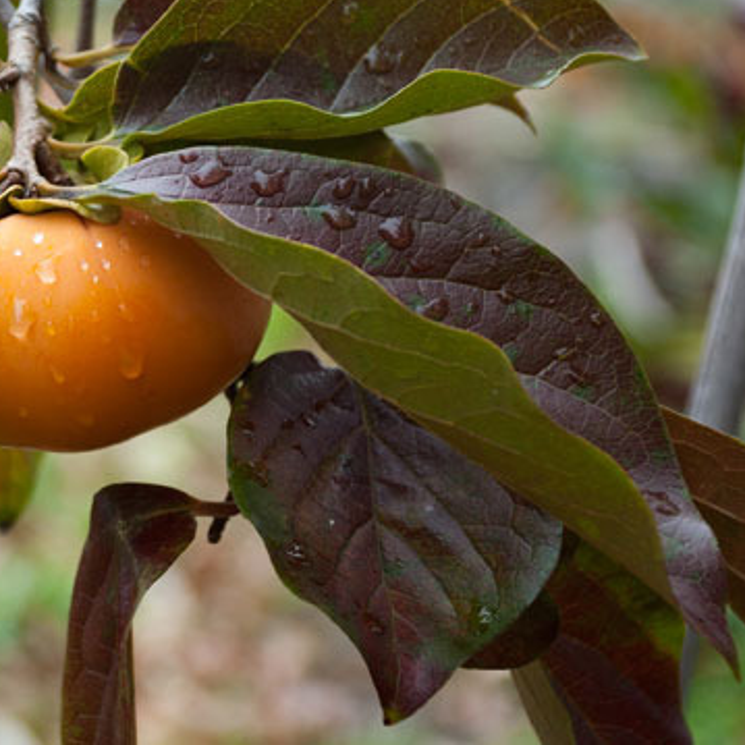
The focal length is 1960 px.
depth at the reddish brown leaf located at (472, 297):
0.369 m
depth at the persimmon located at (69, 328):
0.381 m
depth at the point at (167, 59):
0.407 m
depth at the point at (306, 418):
0.396 m
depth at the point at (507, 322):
0.369 m
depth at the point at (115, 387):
0.386 m
